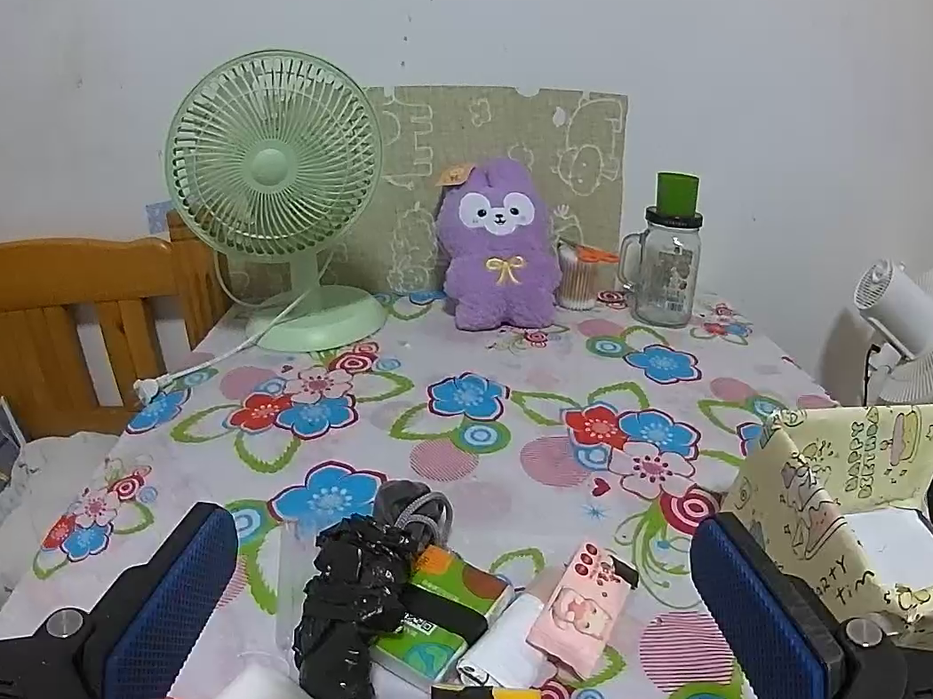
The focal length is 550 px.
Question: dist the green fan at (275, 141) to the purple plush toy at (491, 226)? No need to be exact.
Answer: Approximately 11 in

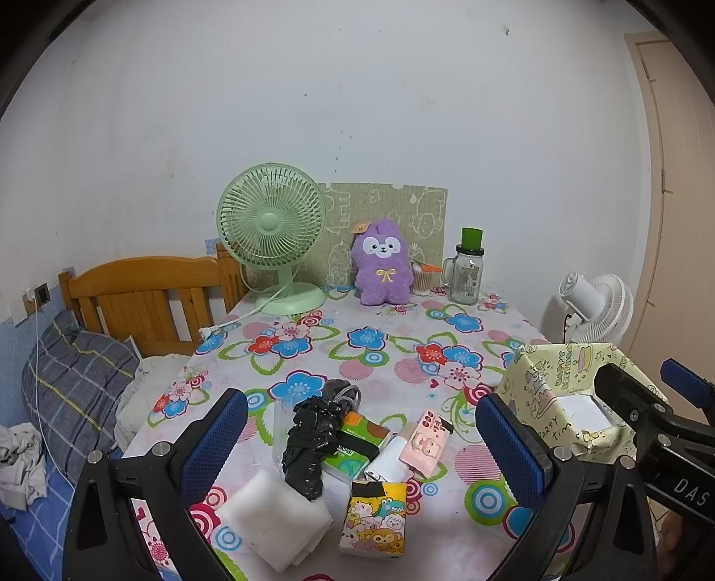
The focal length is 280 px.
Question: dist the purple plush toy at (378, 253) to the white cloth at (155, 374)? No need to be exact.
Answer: Approximately 24 in

